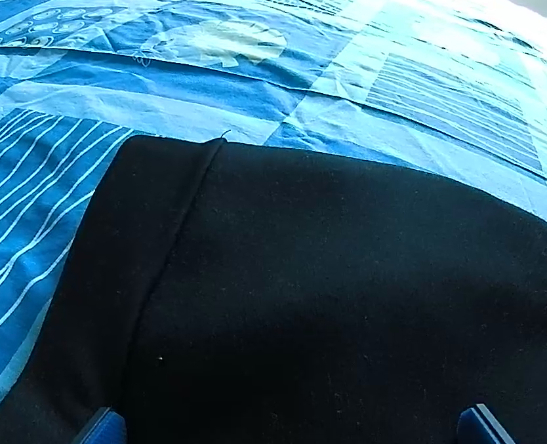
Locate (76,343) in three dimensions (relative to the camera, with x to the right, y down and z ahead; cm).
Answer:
(-6.1, 3.5, 10.8)

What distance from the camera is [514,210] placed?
0.508 feet

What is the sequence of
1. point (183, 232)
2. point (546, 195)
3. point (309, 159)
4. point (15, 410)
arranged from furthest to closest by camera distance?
1. point (546, 195)
2. point (309, 159)
3. point (183, 232)
4. point (15, 410)

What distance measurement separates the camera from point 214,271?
12.0 cm

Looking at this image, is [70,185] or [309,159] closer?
[309,159]

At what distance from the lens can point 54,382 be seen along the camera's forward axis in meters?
0.102

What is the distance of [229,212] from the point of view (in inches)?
5.34

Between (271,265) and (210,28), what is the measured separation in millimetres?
326

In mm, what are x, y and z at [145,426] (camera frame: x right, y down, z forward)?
(-36, 54, 95)

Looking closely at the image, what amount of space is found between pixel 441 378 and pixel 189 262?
0.084 metres

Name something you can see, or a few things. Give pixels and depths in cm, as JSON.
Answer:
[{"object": "black pants", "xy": [359, 345], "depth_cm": 10.7}]

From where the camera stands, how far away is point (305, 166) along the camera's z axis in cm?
15.2

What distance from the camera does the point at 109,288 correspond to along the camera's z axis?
0.118m

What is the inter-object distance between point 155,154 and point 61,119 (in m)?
0.129

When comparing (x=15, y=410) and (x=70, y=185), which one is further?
(x=70, y=185)

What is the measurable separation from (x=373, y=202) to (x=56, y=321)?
0.116 metres

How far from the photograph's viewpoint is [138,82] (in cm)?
27.4

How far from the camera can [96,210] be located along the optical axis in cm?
13.4
